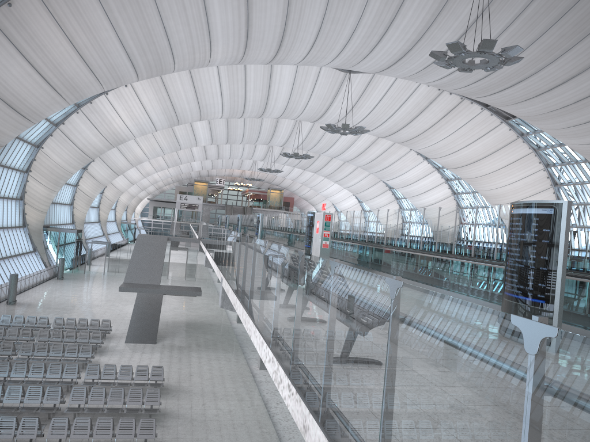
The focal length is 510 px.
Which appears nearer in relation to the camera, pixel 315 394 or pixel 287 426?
pixel 315 394

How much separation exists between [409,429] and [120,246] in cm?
5003

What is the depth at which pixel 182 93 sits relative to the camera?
41952mm

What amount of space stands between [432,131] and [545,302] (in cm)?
4404

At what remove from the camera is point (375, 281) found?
2.57 m

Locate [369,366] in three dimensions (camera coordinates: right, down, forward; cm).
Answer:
(37, 73, 255)

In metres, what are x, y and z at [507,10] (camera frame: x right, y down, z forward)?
(10.92, -10.83, 26.27)

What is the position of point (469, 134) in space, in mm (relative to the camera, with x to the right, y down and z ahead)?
(16199, -8006, 47490)

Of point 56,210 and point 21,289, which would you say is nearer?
point 21,289

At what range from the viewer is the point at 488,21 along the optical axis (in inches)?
1062

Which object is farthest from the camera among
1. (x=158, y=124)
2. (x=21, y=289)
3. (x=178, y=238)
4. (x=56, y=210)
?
(x=56, y=210)

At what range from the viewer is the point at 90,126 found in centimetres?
4132

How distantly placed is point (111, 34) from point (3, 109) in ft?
21.7

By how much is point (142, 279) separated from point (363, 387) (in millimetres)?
23306

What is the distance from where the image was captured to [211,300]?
39.5 metres

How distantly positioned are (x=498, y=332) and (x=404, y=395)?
28.2 inches

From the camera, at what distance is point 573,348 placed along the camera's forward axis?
1.26 meters

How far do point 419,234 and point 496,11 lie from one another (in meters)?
16.6

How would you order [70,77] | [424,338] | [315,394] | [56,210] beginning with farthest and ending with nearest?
1. [56,210]
2. [70,77]
3. [315,394]
4. [424,338]

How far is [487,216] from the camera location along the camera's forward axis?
12.5 metres

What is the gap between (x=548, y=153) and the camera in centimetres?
4583

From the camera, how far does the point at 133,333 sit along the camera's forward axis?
989 inches

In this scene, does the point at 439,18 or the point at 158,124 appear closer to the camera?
the point at 439,18
